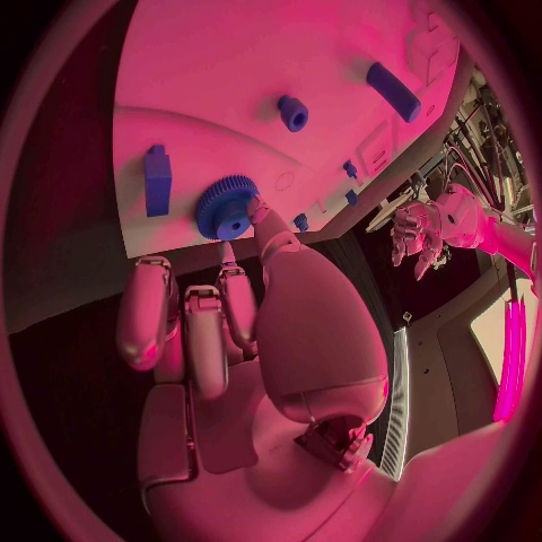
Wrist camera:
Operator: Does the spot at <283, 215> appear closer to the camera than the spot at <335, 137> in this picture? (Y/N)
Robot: N
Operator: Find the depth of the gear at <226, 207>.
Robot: 115 mm from the camera.
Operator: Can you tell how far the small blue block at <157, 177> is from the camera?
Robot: The camera is 55 mm from the small blue block at <157, 177>.
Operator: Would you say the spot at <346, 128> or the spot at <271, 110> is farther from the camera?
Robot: Farther: the spot at <346, 128>
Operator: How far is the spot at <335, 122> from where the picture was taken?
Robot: Estimated at 96 mm.
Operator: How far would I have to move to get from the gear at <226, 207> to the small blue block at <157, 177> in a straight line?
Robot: Roughly 63 mm.
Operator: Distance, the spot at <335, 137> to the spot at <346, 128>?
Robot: The distance is about 13 mm.
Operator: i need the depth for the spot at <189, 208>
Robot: About 115 mm from the camera.
